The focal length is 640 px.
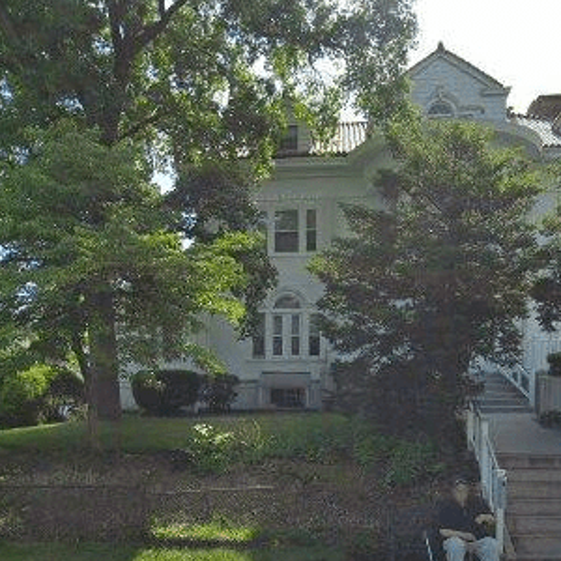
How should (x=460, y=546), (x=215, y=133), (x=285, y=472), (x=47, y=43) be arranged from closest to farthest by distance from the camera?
(x=460, y=546), (x=285, y=472), (x=47, y=43), (x=215, y=133)

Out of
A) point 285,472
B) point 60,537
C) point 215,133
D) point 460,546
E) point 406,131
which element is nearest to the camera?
point 460,546

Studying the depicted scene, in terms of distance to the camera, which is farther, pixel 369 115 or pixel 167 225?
pixel 369 115

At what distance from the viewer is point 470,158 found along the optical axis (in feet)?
34.1

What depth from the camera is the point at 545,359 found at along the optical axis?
14.2 metres

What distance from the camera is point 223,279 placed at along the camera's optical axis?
9.13m

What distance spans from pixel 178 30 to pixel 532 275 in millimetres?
10703

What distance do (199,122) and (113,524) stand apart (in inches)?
448

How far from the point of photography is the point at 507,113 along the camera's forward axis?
70.6 feet

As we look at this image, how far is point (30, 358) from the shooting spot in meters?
8.68

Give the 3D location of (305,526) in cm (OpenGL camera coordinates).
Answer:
(33, -316, -776)

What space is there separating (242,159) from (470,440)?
10454mm

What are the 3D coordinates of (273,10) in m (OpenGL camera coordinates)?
(-0.14, 5.41, -14.50)

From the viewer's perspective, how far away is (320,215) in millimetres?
20631

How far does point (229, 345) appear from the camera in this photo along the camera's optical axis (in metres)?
19.9

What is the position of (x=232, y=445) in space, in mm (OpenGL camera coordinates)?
(-787, -2747, -10194)

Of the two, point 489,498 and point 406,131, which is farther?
point 406,131

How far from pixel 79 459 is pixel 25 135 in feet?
18.4

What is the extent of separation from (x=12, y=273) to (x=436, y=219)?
601 cm

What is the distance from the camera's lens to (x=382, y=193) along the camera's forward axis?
1059cm

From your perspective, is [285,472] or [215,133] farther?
[215,133]

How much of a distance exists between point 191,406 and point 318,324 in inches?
326

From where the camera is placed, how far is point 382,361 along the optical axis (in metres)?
9.85
